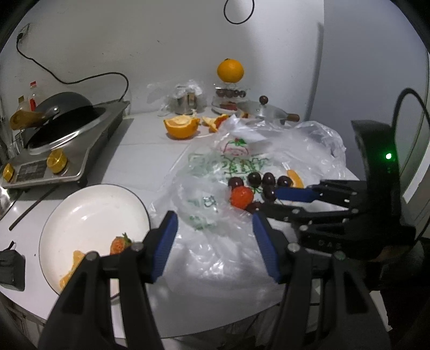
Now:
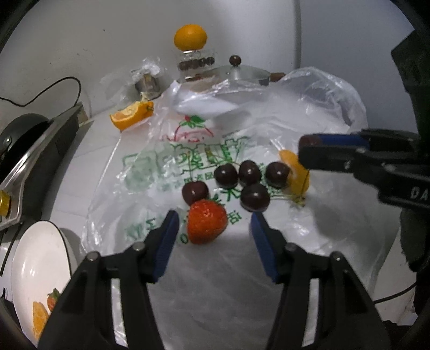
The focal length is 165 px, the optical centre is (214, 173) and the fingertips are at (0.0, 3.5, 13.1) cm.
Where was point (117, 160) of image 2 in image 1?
[185, 156]
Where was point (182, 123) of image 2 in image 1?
[231, 142]
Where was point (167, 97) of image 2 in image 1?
[227, 123]
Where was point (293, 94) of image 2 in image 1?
[301, 136]
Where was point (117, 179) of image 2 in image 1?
[185, 167]
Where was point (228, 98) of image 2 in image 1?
[262, 132]
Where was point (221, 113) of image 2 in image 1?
[256, 141]
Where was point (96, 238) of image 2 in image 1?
[169, 202]
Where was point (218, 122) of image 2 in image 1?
[252, 145]
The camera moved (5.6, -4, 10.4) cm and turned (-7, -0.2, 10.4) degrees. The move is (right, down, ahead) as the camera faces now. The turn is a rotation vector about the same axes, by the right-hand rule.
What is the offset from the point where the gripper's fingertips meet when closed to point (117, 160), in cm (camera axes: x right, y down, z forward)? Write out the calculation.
Match in image 1: (185, 156)
Lens distortion: too large to triangulate
Depth: about 16.2 cm
Right of the camera: about -10.8 cm
Down from the camera: about -1.4 cm
Offset = (right, down, depth) - fingertips = (-10.8, -1.4, 16.2) - (0.0, 3.5, 13.1) = (-10.8, -4.9, 3.1) cm
Would closing now pinch that exact spot? no
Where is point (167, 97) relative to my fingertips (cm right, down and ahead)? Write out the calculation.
Match in image 1: (227, 123)
Lens distortion: too large to triangulate
Depth: about 15.9 cm
Right of the camera: about -5.0 cm
Down from the camera: about -8.2 cm
Offset = (right, down, depth) - fingertips = (-5.0, -8.2, 15.9) - (0.0, 3.5, 13.1) = (-5.0, -11.7, 2.8) cm
Would closing now pinch that exact spot? no
